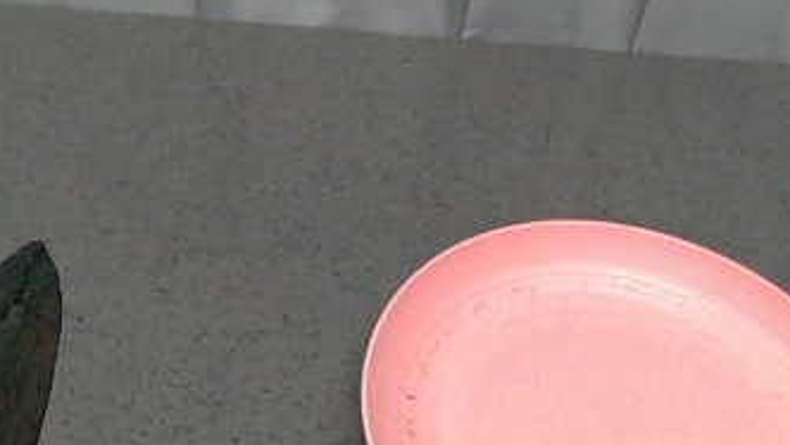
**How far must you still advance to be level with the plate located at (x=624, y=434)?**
20.7 centimeters

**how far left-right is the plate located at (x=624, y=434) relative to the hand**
10.7 centimeters to the right

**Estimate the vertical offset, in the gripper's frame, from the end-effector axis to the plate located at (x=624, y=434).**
26.8 centimeters down

